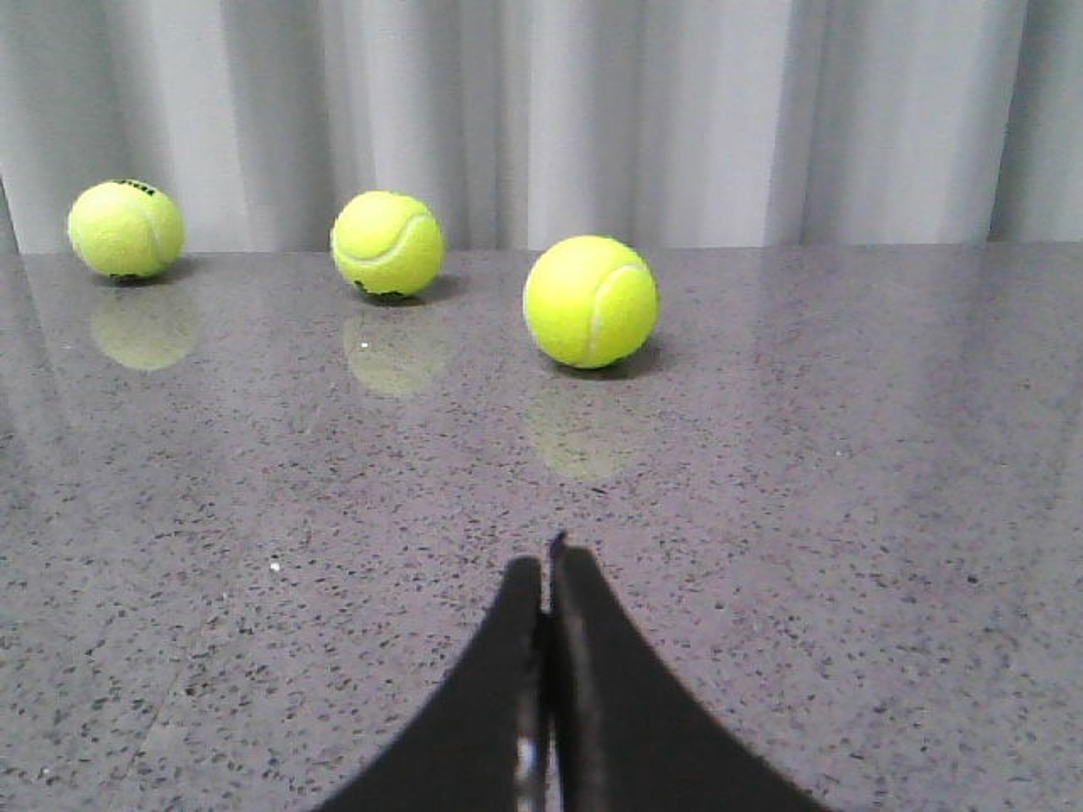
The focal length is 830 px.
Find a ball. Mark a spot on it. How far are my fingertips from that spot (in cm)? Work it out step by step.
Where the fingertips would meet: at (557, 615), depth ≈ 11.7 cm
Ball: at (588, 295), depth ≈ 39.3 cm
Ahead = object depth - fingertip depth = 39.3 - 11.7 = 27.6 cm
Right of the fingertips ≈ 2.2 cm
Down from the fingertips ≈ -7.5 cm
Straight-line distance = sqrt(ahead^2 + right^2 + down^2) = sqrt(27.6^2 + 2.2^2 + (-7.5)^2) = 28.7 cm
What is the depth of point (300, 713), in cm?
21.9
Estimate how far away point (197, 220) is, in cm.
64.1
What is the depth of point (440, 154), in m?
0.634
